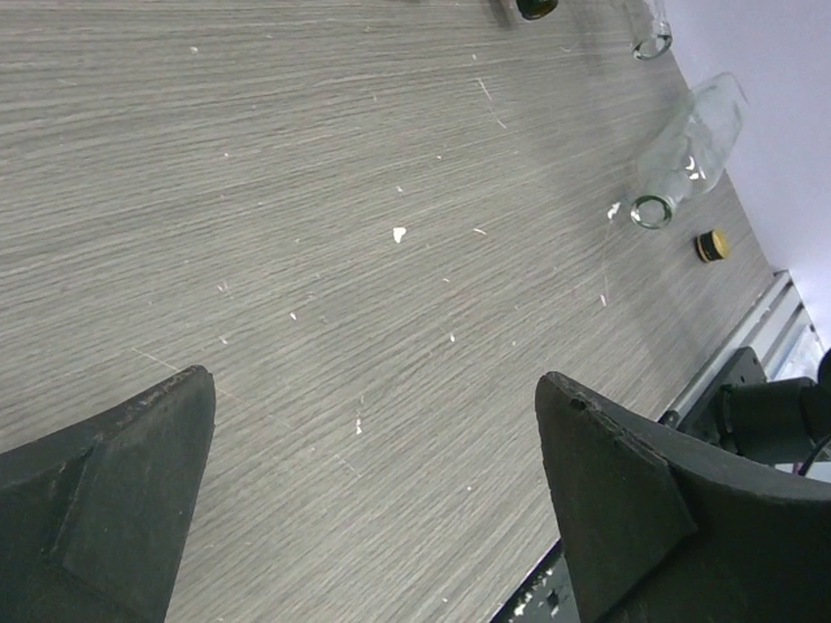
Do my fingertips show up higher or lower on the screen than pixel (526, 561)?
The fingertips are higher in the picture.
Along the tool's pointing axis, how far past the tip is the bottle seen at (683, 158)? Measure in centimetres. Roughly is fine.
30 centimetres in the pointing direction.
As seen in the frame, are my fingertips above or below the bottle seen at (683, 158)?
In the frame, the fingertips are below the bottle seen at (683, 158).
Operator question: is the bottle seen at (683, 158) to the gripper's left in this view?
no
